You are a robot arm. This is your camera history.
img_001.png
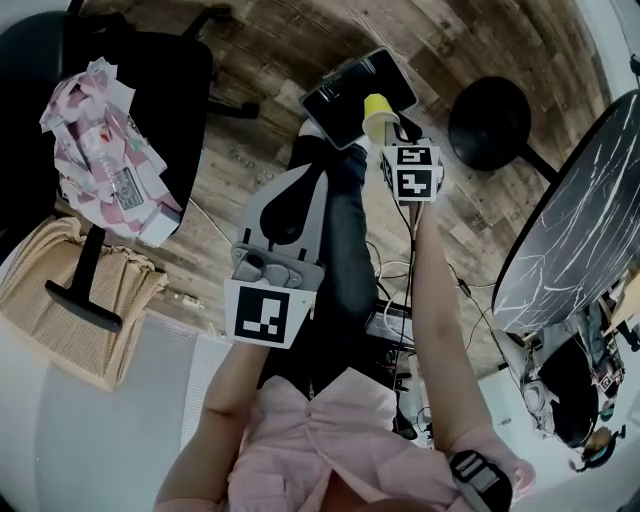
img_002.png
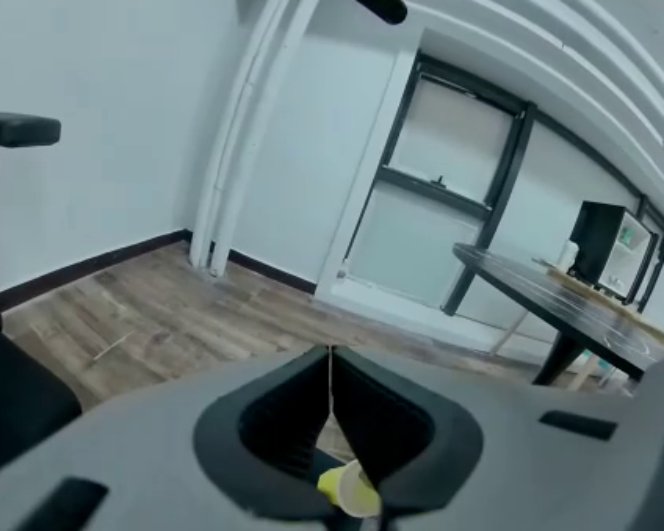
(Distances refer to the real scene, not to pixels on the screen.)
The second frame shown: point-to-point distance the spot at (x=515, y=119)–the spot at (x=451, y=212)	84 cm.
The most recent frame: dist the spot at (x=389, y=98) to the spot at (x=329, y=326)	130 cm.
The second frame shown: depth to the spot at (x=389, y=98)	106 cm.
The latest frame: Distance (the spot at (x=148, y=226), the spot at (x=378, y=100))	149 cm.
